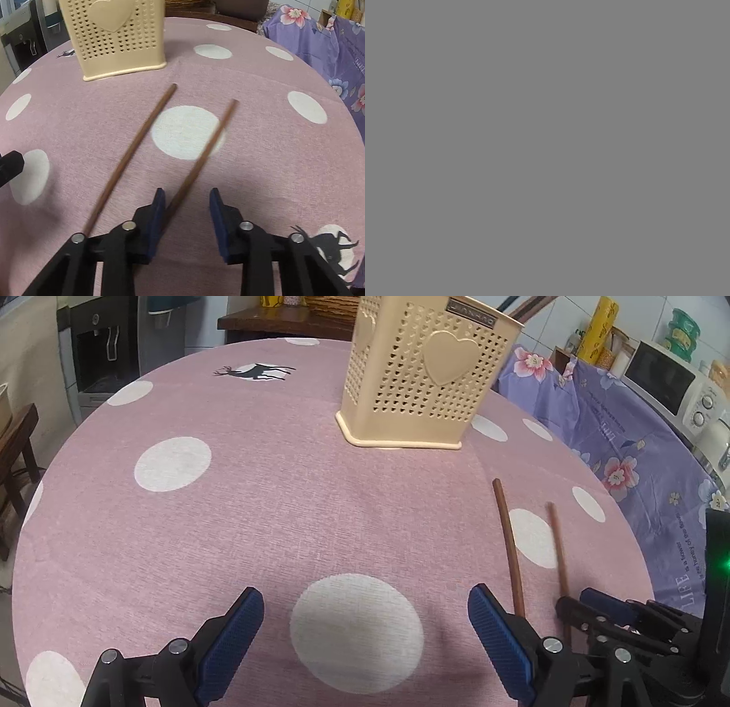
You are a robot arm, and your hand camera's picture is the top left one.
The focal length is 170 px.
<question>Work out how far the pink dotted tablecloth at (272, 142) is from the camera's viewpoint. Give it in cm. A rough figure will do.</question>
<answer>16 cm</answer>
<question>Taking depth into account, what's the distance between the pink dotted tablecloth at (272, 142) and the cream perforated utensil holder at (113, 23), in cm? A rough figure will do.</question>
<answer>23 cm</answer>
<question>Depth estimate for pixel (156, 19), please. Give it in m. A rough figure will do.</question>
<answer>0.17 m</answer>
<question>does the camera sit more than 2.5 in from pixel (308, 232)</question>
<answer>yes</answer>
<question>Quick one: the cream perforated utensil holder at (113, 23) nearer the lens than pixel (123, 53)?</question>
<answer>yes</answer>
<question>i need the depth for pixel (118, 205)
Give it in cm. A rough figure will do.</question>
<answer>12 cm</answer>
